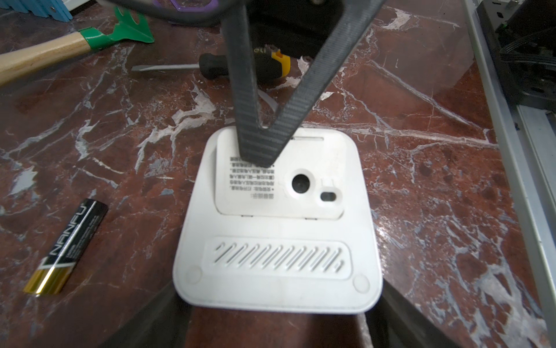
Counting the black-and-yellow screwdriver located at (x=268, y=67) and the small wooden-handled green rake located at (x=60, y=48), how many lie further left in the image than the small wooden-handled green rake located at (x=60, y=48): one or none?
None
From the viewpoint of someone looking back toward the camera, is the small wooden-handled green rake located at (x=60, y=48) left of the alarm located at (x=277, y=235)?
No
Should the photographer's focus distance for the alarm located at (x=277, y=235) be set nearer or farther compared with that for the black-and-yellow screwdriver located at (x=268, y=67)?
Nearer
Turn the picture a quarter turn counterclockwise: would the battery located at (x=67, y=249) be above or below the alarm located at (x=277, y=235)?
Below
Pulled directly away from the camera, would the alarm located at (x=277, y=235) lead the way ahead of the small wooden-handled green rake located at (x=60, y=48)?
No
